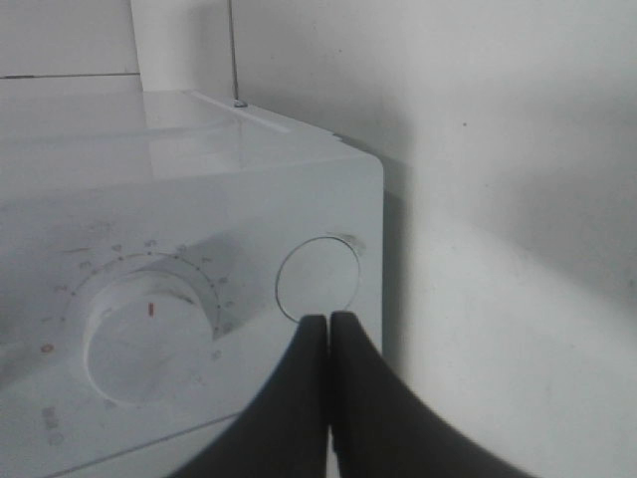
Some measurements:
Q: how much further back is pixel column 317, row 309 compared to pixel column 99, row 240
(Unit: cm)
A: 4.2 centimetres
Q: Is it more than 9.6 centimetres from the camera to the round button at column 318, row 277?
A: Yes
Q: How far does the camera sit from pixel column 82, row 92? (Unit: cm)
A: 88.0 centimetres
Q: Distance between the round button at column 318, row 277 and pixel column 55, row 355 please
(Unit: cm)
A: 9.0 centimetres
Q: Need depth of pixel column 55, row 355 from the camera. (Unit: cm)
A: 15.4 centimetres
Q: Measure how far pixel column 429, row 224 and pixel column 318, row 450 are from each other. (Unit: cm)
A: 14.1 centimetres
